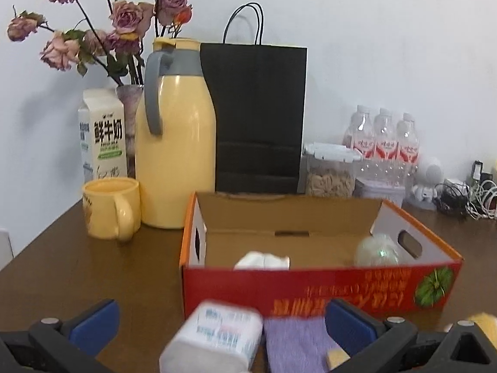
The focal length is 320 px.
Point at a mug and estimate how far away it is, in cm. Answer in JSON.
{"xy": [111, 200], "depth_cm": 46.7}
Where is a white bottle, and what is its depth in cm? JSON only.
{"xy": [212, 351], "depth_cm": 23.0}
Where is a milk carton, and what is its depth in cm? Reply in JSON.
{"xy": [101, 112], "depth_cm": 54.7}
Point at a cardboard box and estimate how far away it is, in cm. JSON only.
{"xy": [320, 233], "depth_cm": 53.7}
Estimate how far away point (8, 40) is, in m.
0.640
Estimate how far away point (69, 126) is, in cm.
73.4
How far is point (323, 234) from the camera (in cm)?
53.4
